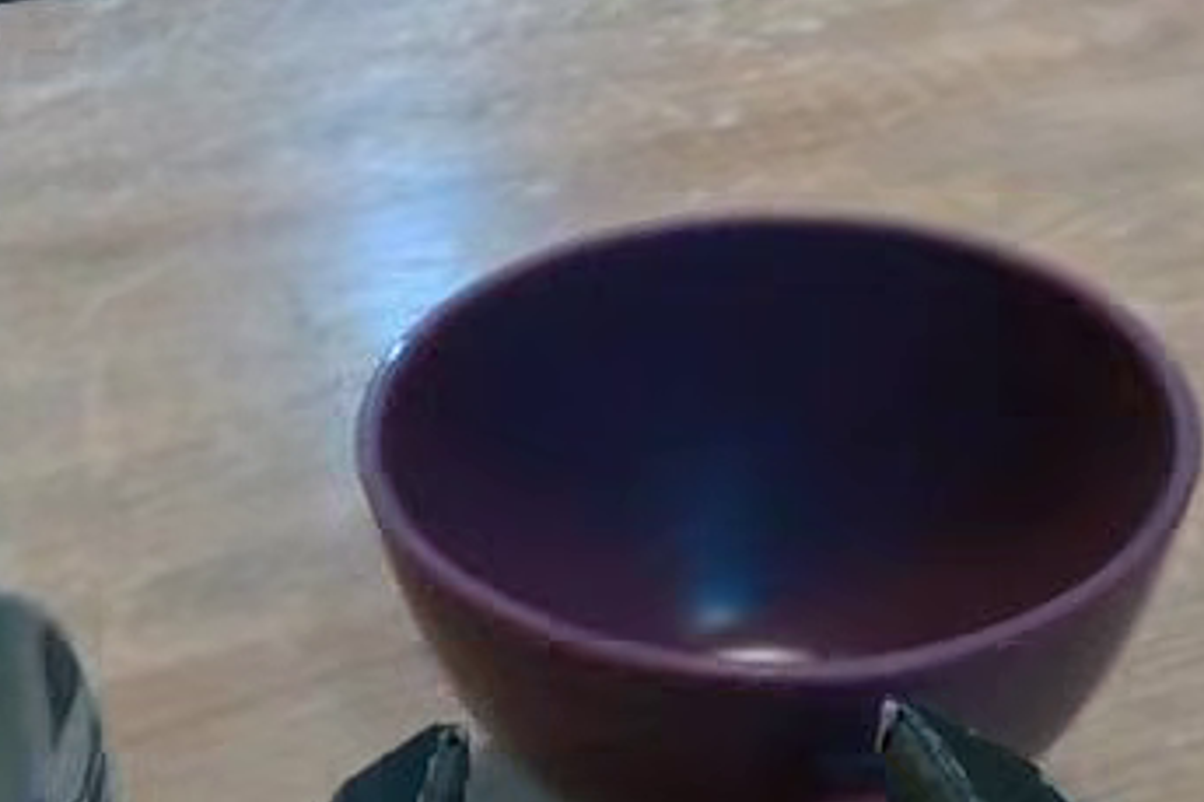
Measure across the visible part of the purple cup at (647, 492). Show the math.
Physical span ≈ 9.1 cm
Edge pixels: (396, 351), (1065, 727)
Apparent span = sqrt((1065 - 396)^2 + (727 - 351)^2) = 767 px
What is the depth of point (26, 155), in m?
0.420
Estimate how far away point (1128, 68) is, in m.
0.409
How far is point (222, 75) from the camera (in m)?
0.462
